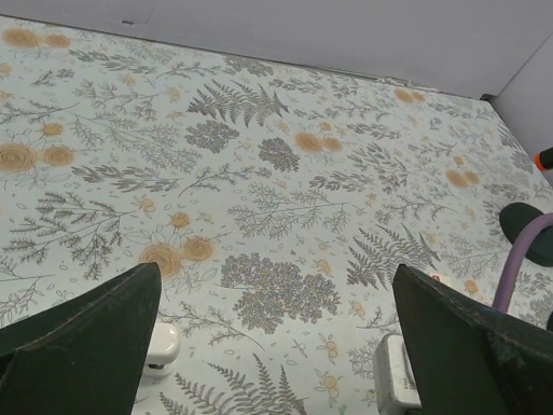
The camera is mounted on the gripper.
Question: From this vantage point, how far off is the surface at (56, 55)? Answer in a sentence.
Answer: The surface at (56, 55) lies at roughly 54 centimeters from the camera.

Question: What is the distance between the surface at (267, 370) and the surface at (495, 400), measured point to point? Answer in a sentence.
Answer: distance from the surface at (267, 370) to the surface at (495, 400) is roughly 32 centimeters

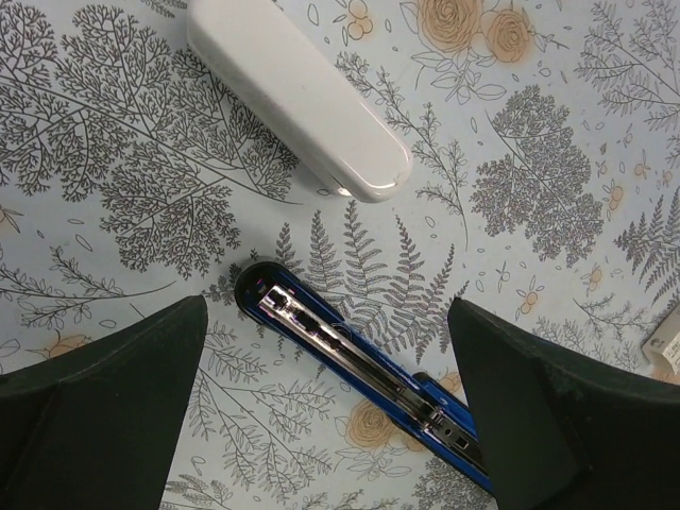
Question: From this vantage point, how far off is the surface at (96, 259)? Answer in a sentence.
Answer: The surface at (96, 259) lies at roughly 18 centimeters from the camera.

Question: What is the distance between the surface at (96, 259) and the surface at (477, 33), measured point to point? Answer in a sentence.
Answer: distance from the surface at (96, 259) to the surface at (477, 33) is roughly 22 centimeters

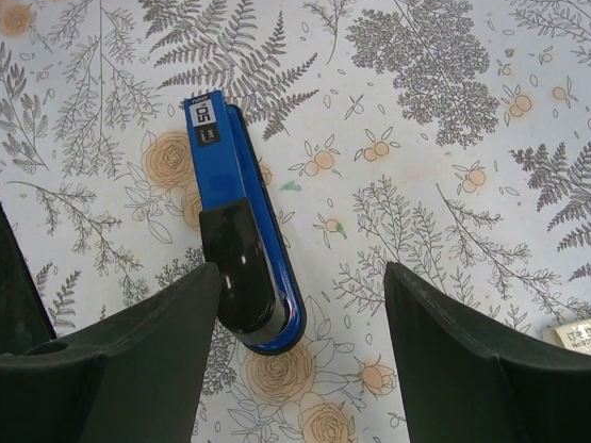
Question: From this vantage point, how far off is the surface at (22, 102)? Answer in a sentence.
Answer: The surface at (22, 102) lies at roughly 30 centimeters from the camera.

Question: What is the distance between the surface at (541, 97) and the surface at (22, 102), measured point to point? Answer in a sentence.
Answer: distance from the surface at (541, 97) to the surface at (22, 102) is roughly 35 centimeters

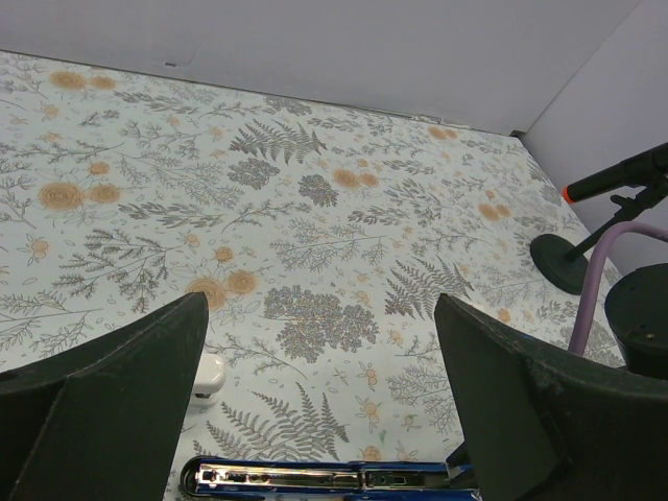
Question: From this vantage point, how far off is the surface at (546, 452)? Answer in a sentence.
Answer: The surface at (546, 452) lies at roughly 8 centimeters from the camera.

Question: What is the distance between the surface at (389, 471) and the surface at (196, 460), measured point to point? Answer in a sentence.
Answer: distance from the surface at (389, 471) to the surface at (196, 460) is roughly 16 centimeters

